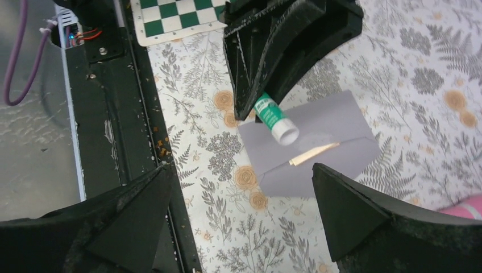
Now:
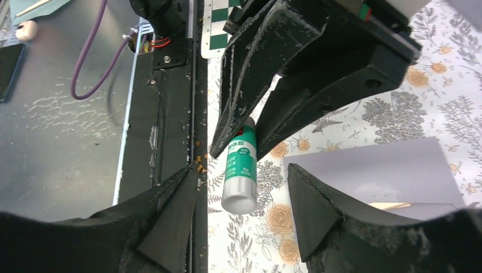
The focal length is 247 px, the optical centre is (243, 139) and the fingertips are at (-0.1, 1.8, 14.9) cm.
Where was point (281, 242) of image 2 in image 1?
[250, 196]
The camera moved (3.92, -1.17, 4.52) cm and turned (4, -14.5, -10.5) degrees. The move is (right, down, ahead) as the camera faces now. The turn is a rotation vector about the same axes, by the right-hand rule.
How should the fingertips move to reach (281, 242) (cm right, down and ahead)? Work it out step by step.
Same point in image 1: (250, 196)
Lens distortion: small
Corrected for the turn = (250, 196) rotated by (-4, 14.5, 10.5) degrees = (302, 223)
Parallax in x = 302 - 281 = 21 px
Pixels from centre = 302 - 243 = 59 px
Depth = (focal length * move right - pixels from centre * move ahead) / parallax = (247 * 3.92 - 59 * 4.52) / 21 = (968.24 - 266.68) / 21 = 701.56 / 21 = 33.4 cm
Right of the camera ≈ 5.1 cm
Down from the camera ≈ 14.1 cm
Offset = (right, down, depth) - fingertips = (5.1, 14.1, 33.4) - (-0.1, 1.8, 14.9) = (5.2, 12.3, 18.5) cm
Would the fingertips close on that exact spot? no
